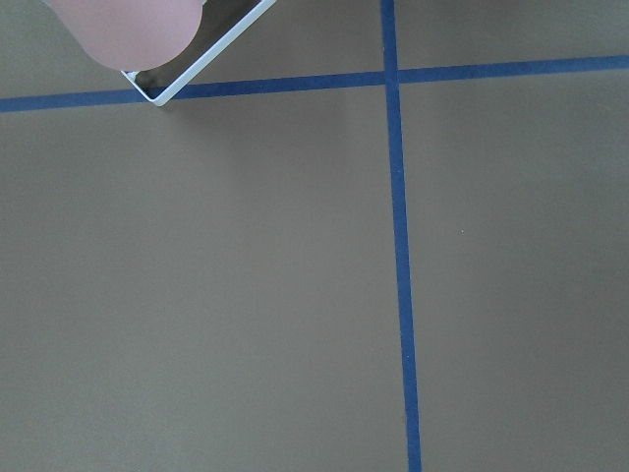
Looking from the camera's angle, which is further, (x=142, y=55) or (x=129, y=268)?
(x=129, y=268)

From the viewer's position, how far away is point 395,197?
1.128 feet

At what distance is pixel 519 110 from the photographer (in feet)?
1.117

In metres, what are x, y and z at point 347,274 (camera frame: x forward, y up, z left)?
(0.347, -0.028, -0.025)

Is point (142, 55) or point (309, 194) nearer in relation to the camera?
point (142, 55)

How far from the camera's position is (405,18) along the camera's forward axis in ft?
1.105

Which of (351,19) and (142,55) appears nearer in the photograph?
(142,55)

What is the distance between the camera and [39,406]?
0.351 metres

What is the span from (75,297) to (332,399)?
21.2cm

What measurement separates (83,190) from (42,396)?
6.41 inches

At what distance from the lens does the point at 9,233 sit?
0.345 metres

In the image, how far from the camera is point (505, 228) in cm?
34.5

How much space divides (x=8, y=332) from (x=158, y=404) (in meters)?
0.128

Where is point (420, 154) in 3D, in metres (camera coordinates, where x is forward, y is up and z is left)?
(0.342, 0.062, -0.079)

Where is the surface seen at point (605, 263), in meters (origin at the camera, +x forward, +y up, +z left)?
(0.347, -0.019, -0.222)

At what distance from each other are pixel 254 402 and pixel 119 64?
0.253 metres

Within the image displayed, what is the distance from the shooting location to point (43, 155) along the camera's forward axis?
34.2cm

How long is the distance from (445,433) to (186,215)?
0.853 ft

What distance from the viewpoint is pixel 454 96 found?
0.340 meters

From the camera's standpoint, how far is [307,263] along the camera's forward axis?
346 mm

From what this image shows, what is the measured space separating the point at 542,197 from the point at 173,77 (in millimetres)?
290
